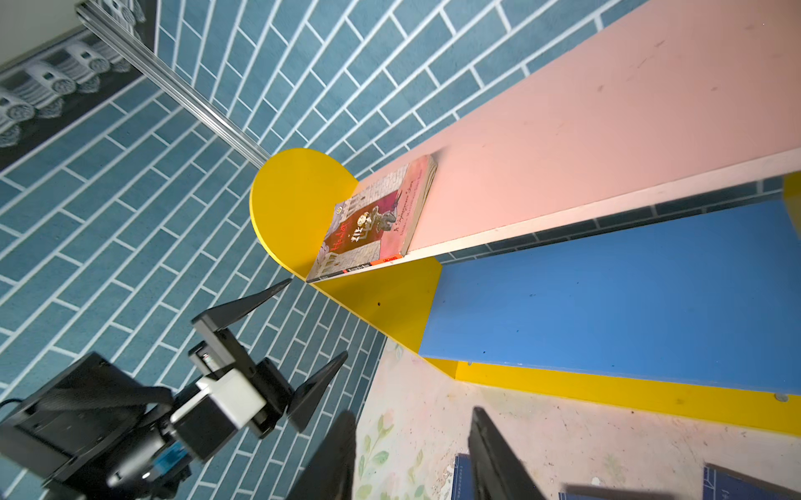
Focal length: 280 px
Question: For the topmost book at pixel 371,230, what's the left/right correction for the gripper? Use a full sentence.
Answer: To be in line with the topmost book at pixel 371,230, the fingertips should slide 4.2 centimeters left.

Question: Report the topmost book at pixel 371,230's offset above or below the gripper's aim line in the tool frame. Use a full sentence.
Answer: The up/down offset of the topmost book at pixel 371,230 from the tool axis, in the gripper's frame, is 3.5 centimeters down.

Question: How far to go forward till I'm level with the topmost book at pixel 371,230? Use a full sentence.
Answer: Along the gripper's pointing direction, the topmost book at pixel 371,230 lies ahead of the fingertips by 25.5 centimeters.

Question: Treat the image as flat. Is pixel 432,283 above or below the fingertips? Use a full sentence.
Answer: In the image, pixel 432,283 is above the fingertips.

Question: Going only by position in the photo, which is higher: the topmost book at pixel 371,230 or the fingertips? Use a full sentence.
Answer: The topmost book at pixel 371,230 is higher in the photo.

